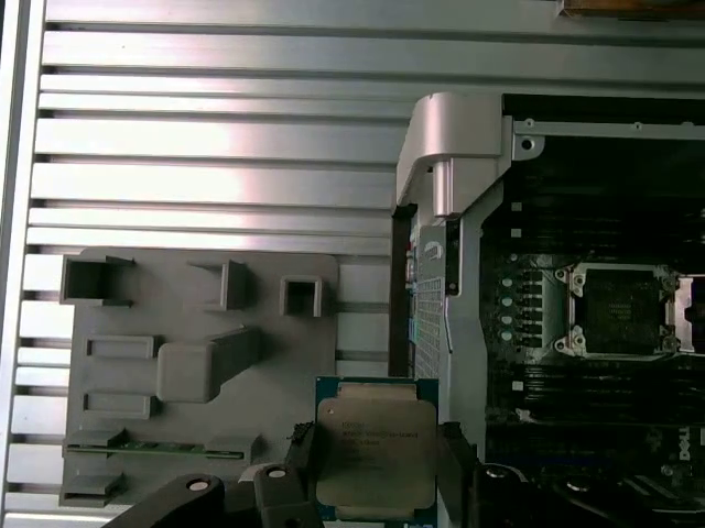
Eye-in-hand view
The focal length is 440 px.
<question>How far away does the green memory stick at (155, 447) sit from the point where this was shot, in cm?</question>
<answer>It's 34.3 cm away.</answer>
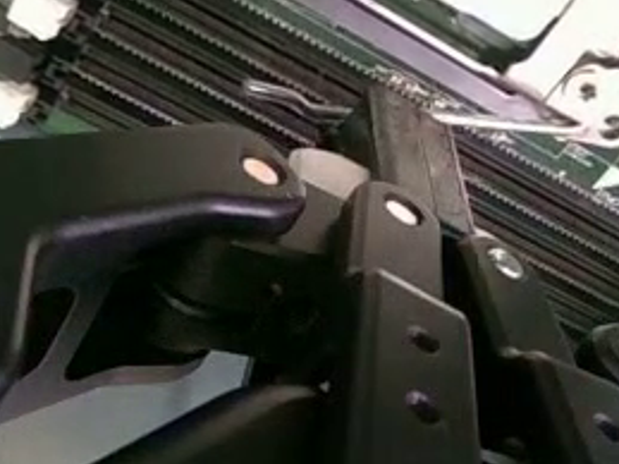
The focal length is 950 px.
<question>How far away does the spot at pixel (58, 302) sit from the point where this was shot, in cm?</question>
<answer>It's 9.6 cm away.</answer>
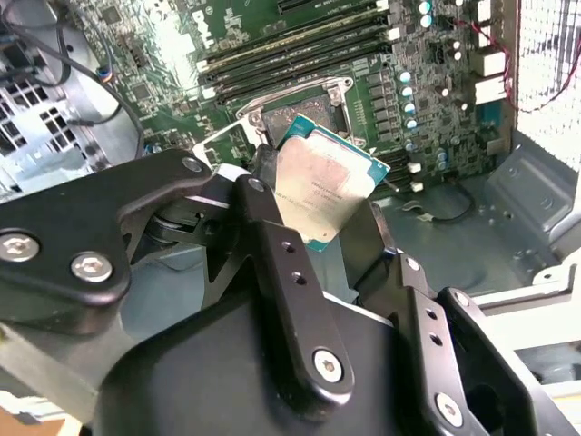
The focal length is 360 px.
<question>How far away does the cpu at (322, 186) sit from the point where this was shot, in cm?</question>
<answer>It's 14.7 cm away.</answer>
